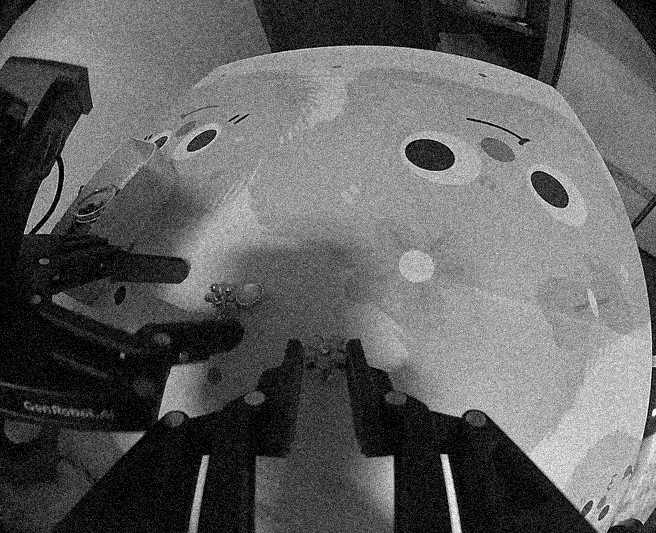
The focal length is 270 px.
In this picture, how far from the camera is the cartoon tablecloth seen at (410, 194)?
approx. 0.175 metres
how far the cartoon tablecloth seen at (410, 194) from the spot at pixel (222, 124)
approx. 0.239 metres
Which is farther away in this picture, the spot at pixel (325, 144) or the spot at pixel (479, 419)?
the spot at pixel (325, 144)
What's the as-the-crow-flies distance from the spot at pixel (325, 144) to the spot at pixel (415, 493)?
approx. 0.233 metres
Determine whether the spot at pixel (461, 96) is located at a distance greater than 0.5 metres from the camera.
nope
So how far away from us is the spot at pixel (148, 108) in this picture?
approx. 0.667 metres
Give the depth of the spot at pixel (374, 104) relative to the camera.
approx. 0.236 metres
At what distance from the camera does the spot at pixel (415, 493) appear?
approx. 0.039 metres
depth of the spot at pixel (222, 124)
approx. 0.270 metres
